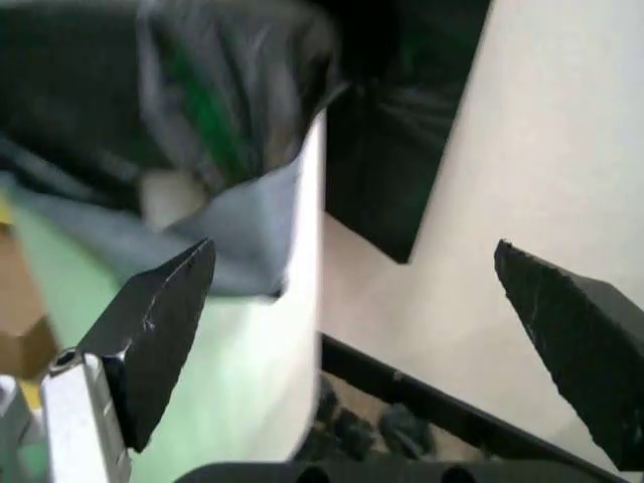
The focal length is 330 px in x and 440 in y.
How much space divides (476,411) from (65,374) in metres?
0.560

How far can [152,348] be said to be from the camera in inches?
3.12

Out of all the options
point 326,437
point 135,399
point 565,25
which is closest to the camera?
point 135,399

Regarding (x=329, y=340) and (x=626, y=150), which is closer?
(x=626, y=150)

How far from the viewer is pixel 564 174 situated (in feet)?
1.266

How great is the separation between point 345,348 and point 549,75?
0.385 metres

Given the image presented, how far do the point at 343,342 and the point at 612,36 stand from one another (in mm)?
438

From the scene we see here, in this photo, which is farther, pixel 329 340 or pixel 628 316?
pixel 329 340

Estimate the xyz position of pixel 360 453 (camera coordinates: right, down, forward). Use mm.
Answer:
(61, 221, 461)

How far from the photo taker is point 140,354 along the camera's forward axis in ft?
0.244

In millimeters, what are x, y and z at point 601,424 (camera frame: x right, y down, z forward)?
(70, 33, 79)

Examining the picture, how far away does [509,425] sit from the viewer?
0.497 metres

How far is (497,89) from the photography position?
14.98 inches

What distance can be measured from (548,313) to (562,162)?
14.65 inches

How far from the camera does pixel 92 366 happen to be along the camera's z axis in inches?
2.62

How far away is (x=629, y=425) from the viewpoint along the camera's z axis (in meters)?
0.072

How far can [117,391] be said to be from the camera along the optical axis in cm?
7.0

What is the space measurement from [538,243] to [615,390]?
0.401 m

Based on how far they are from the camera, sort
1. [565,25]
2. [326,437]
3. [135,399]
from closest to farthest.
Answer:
[135,399]
[565,25]
[326,437]

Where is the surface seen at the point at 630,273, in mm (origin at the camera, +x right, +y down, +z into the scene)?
(383, 25, 395)

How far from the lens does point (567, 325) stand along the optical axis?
0.295 feet

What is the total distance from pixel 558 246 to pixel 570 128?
0.109 metres

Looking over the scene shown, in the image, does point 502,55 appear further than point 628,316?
Yes
